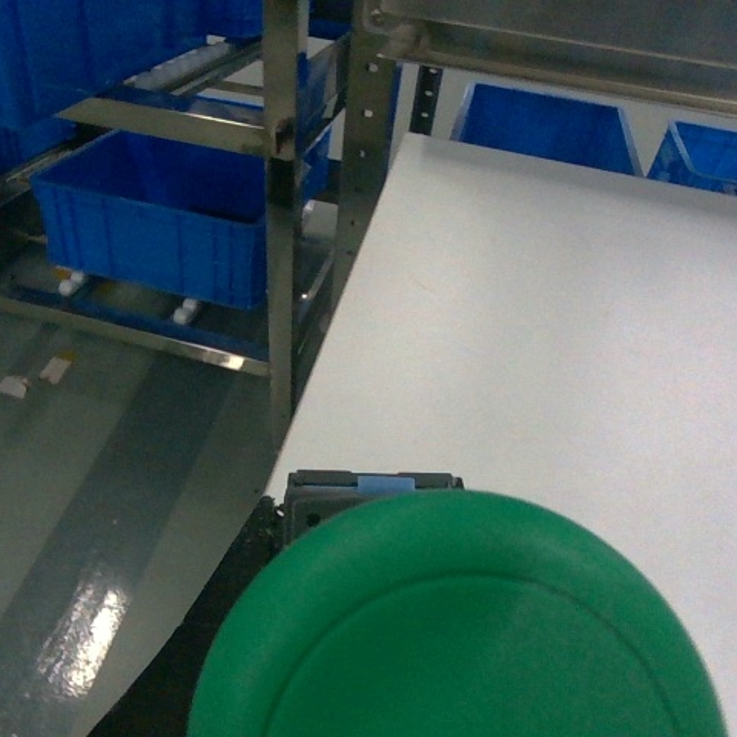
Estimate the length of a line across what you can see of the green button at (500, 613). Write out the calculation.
Actual size ≈ 5.3 cm
Edge pixels: (229, 613), (674, 613)
Apparent size = 674 - 229 = 445 px
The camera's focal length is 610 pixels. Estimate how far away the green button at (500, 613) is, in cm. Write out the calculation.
Depth = focal length · actual size / apparent size = 610 · 5.3 / 445 = 7.3 cm
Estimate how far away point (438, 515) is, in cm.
7.7
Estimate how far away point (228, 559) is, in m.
0.093
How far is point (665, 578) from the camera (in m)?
0.308
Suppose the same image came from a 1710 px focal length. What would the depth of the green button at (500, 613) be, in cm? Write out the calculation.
Depth = focal length · actual size / apparent size = 1710 · 5.3 / 445 = 20.4 cm
